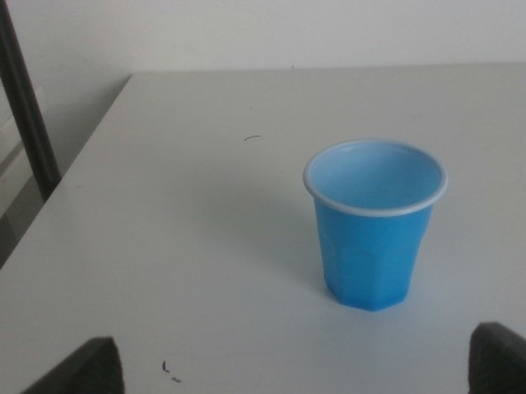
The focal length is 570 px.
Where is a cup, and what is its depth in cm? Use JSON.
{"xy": [373, 226], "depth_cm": 28.2}
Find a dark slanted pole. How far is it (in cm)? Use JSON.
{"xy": [20, 93], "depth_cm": 42.5}
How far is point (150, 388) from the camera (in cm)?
29.2
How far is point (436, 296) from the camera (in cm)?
33.6
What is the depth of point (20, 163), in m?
0.547
